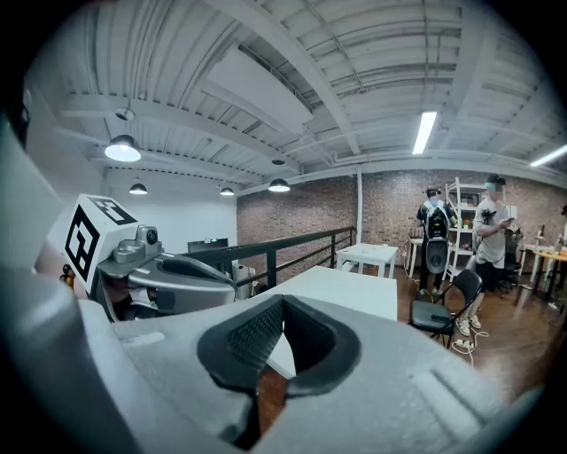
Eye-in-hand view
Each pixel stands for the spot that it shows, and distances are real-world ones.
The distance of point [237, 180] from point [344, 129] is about 415 cm.
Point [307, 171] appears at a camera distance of 380 cm.
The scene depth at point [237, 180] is 487 cm.
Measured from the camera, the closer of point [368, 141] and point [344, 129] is point [344, 129].
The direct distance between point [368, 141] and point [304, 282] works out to 332 cm.
